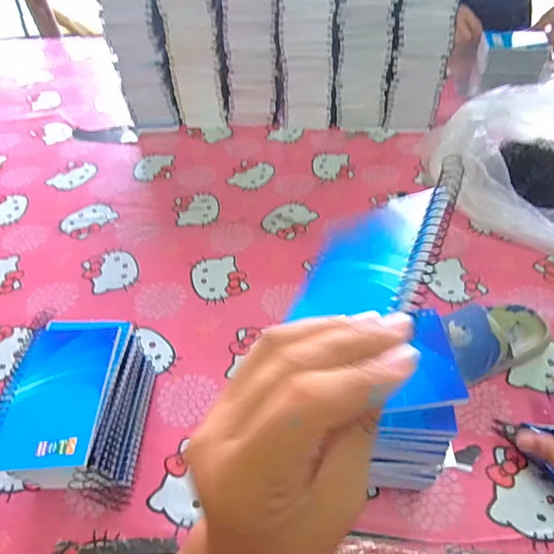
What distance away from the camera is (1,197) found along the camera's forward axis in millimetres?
758

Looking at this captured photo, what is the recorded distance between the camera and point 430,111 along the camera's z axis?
0.796m

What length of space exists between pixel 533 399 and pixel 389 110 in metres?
0.578

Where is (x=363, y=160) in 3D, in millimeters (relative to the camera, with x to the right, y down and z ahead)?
(157, -209, 768)

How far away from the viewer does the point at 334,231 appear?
25.64 inches

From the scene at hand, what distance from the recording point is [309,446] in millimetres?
131

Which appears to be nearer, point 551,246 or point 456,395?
point 456,395

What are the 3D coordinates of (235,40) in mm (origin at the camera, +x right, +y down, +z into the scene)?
(-72, -414, 766)

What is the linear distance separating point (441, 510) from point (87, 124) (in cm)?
92.1

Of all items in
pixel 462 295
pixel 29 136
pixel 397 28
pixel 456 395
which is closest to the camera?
pixel 456 395

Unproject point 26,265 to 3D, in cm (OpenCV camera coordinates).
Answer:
(-36.7, -1.6, 64.5)

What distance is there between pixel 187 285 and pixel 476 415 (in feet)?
1.301

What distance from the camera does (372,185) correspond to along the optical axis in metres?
0.719

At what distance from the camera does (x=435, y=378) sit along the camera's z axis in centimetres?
31.1

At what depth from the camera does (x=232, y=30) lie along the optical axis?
0.755 metres

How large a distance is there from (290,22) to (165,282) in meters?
0.477

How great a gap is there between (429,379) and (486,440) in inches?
6.84

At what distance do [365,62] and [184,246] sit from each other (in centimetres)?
45.6

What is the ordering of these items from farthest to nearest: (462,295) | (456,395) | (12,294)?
(12,294), (462,295), (456,395)

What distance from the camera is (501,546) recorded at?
1.176ft

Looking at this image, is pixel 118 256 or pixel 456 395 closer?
pixel 456 395

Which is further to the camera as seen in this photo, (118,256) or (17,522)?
(118,256)

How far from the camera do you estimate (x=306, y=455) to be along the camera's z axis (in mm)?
131
